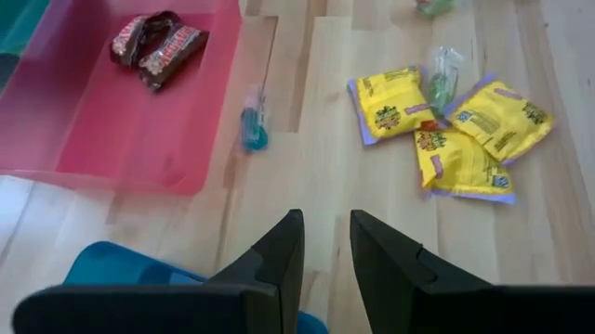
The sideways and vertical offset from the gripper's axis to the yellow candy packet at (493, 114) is 162 mm to the right and 11 mm up.
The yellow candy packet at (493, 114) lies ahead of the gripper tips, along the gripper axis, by 172 mm.
